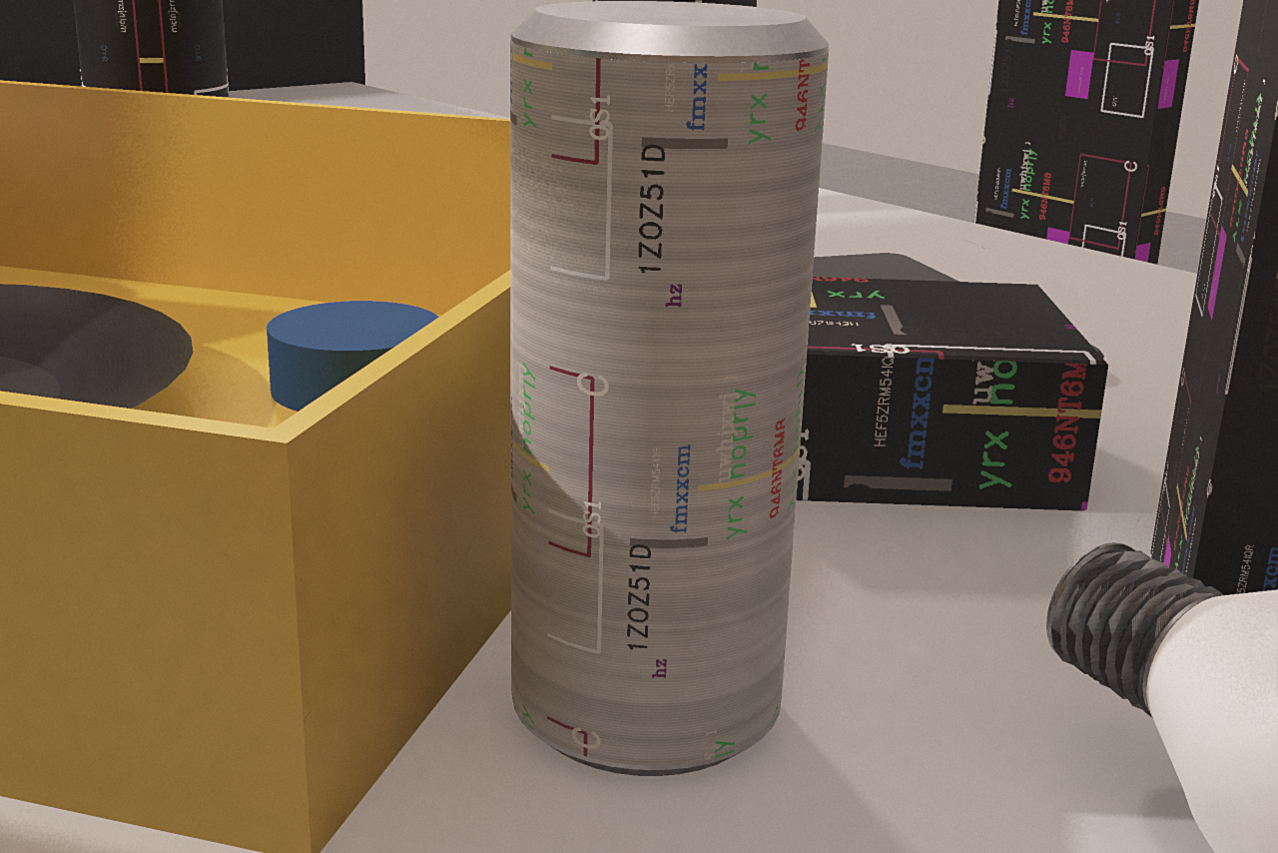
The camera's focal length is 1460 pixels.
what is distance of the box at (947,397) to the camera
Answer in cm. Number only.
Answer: 37.9
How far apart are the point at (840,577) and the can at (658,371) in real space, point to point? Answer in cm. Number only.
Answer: 12.8
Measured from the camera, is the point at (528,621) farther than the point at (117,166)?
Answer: No
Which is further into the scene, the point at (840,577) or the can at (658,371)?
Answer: point at (840,577)
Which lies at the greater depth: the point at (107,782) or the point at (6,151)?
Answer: point at (6,151)
